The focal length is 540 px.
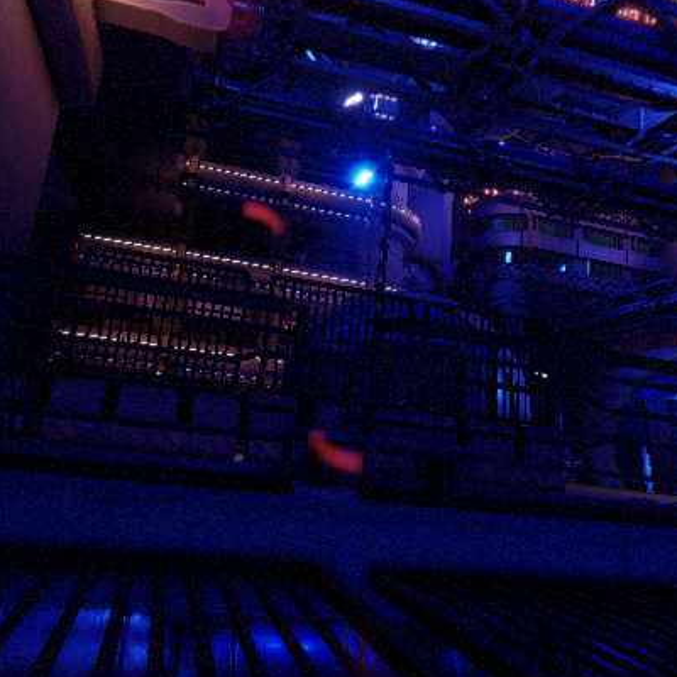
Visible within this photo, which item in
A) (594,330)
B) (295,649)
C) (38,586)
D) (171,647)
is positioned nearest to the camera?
(295,649)

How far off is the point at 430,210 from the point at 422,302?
27.2 meters

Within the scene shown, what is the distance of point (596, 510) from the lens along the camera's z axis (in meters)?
4.18

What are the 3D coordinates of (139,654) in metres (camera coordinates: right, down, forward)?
(-1.25, 1.97, 3.37)

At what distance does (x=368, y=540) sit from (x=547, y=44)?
10826mm

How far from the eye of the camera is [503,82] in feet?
39.1

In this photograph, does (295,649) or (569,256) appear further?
(569,256)

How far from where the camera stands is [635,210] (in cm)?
2286

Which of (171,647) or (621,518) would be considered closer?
(171,647)

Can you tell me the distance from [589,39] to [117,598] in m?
13.4

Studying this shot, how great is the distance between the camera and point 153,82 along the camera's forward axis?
15.1m

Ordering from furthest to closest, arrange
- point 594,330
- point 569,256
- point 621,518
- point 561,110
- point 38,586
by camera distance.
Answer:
1. point 569,256
2. point 594,330
3. point 561,110
4. point 621,518
5. point 38,586

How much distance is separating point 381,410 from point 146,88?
503 inches

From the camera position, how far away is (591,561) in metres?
3.89

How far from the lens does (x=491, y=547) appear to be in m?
3.68

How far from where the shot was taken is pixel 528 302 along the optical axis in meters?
37.7

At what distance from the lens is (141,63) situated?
14.3 meters

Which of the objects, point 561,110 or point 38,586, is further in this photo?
point 561,110

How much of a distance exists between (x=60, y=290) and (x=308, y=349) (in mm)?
23846

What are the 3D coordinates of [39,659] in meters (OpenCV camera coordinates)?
(-0.91, 0.97, 1.61)

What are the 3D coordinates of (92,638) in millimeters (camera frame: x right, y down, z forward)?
(-1551, 1873, 3341)

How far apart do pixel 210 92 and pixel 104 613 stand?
17.0m

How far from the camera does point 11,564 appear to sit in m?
2.75
